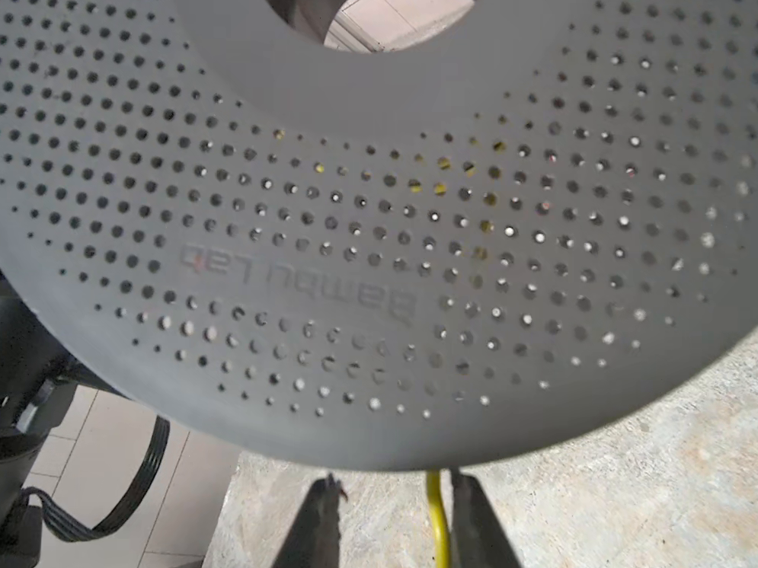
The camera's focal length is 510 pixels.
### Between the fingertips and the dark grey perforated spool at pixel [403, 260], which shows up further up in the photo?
The dark grey perforated spool at pixel [403, 260]

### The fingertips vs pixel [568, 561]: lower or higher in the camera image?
Higher

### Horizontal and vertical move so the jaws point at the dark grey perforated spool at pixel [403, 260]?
Right: 0.1 in, up: 1.6 in

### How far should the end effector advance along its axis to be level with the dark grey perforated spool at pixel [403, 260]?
0.6 in

